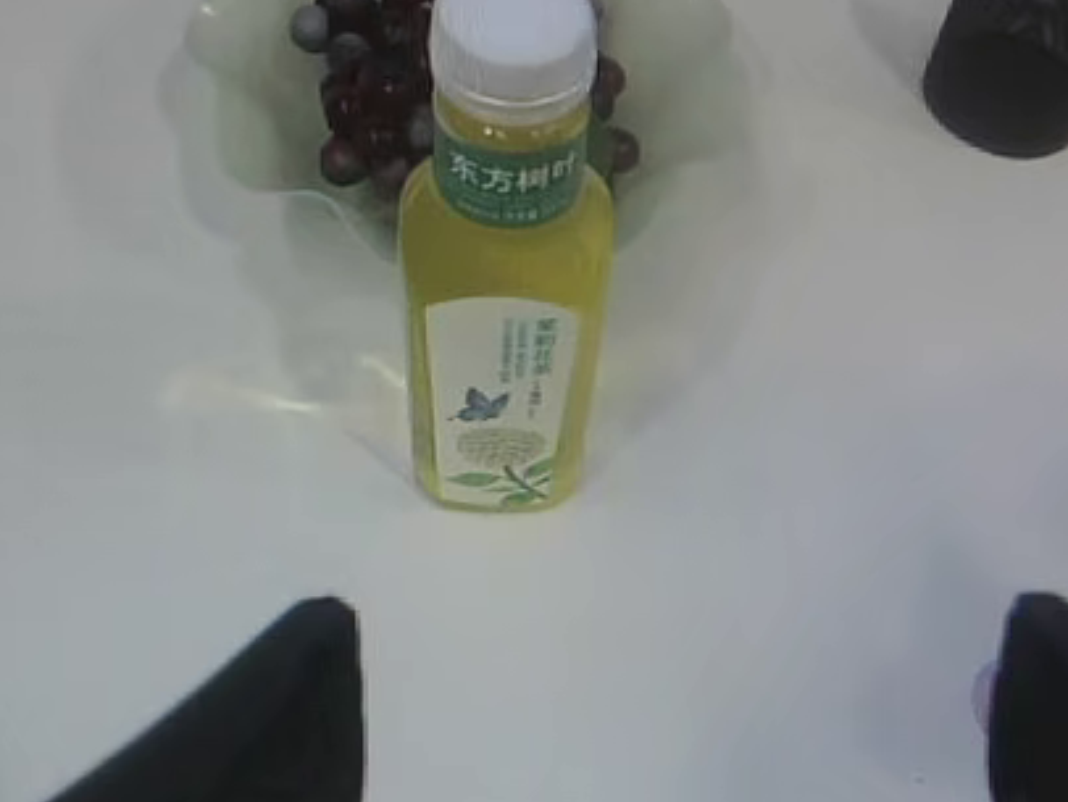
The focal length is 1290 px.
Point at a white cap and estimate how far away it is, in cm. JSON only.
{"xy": [511, 46], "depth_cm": 30.5}
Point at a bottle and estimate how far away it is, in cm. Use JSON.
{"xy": [506, 222], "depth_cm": 34.5}
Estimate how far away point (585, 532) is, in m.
0.460
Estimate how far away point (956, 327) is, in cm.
53.6
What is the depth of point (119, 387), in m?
0.472
